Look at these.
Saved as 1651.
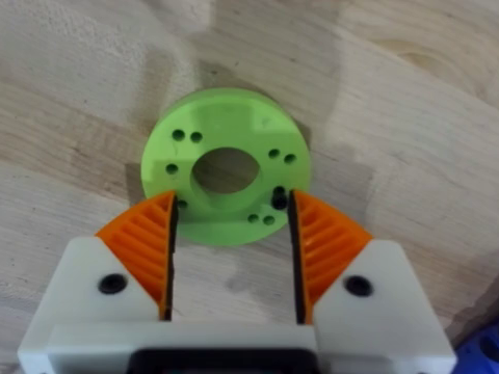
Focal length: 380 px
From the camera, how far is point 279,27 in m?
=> About 0.180 m
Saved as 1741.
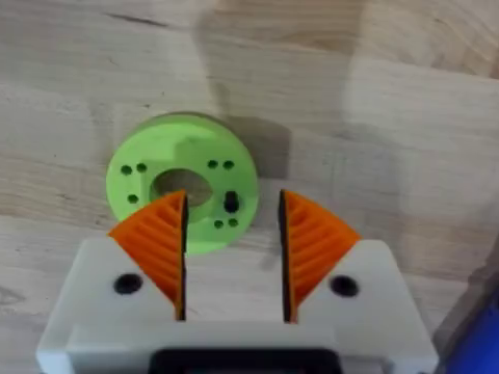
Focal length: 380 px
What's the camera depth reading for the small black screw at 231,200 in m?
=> About 0.215 m
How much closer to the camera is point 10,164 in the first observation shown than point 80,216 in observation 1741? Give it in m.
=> 0.043 m
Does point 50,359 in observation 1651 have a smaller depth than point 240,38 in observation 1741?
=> Yep
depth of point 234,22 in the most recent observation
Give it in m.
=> About 0.189 m
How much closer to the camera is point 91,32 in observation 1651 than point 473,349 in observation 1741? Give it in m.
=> 0.102 m
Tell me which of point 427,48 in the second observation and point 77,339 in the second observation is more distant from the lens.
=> Point 427,48 in the second observation
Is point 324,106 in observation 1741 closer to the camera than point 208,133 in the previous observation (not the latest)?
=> Nope
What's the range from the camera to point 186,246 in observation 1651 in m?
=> About 0.240 m
